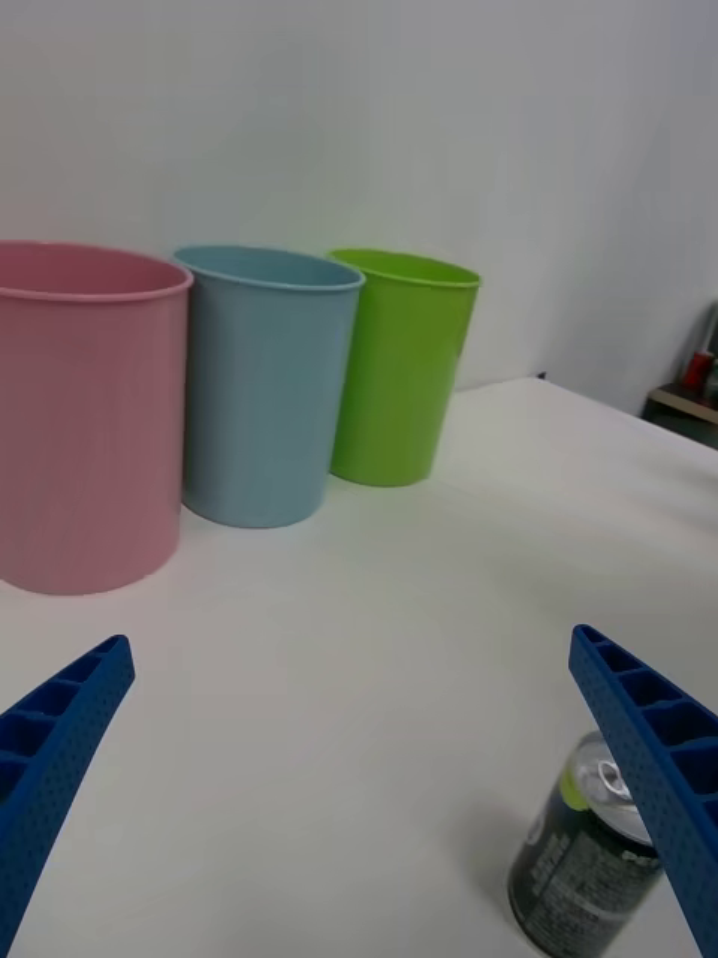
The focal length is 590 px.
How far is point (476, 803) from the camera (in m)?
0.338
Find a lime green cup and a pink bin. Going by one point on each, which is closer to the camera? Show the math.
Lime green cup: pixel (397, 361), depth ≈ 57.6 cm
Pink bin: pixel (81, 413), depth ≈ 37.0 cm
Compare the depths: 37.0 < 57.6
Answer: pink bin
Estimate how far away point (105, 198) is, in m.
0.473
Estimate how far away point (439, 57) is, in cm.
62.4
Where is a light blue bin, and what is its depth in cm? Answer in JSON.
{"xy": [269, 380], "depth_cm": 47.4}
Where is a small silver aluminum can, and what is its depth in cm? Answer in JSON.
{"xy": [581, 859], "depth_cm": 24.4}
